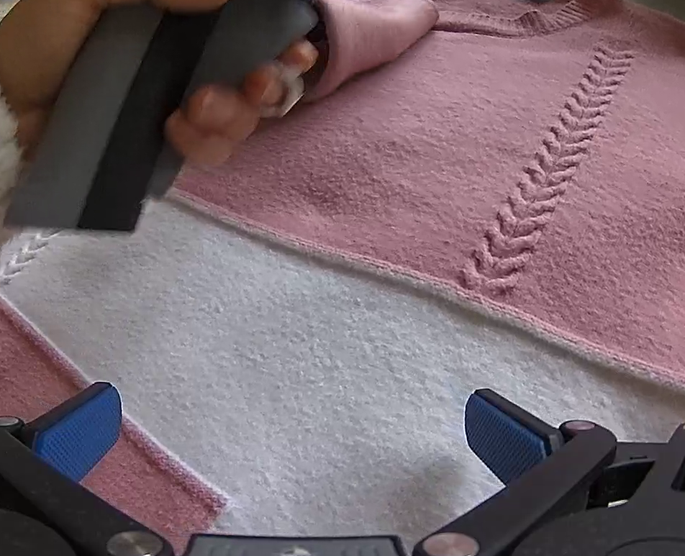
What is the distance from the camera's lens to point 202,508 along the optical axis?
0.164 m

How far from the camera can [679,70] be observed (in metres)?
0.241

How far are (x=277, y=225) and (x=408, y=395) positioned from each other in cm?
10.0

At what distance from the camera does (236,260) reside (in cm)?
22.7

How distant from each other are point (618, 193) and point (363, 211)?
10.9 centimetres

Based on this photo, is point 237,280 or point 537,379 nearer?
point 537,379

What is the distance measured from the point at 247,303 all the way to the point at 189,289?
0.098ft

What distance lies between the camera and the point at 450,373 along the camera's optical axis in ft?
0.573

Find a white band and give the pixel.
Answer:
(313, 348)

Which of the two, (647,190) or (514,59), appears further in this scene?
(514,59)

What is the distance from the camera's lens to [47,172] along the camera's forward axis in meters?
0.144

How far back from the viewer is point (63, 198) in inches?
5.74

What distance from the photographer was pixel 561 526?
0.061m

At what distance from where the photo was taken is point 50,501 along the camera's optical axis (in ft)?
0.206

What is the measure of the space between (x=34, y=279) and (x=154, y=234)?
7.5cm

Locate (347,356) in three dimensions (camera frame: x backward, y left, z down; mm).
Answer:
(-188, -2, 28)

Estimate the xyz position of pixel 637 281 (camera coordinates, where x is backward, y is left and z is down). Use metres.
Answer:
(-0.174, -0.108, 0.002)

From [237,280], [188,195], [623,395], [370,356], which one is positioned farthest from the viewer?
[188,195]
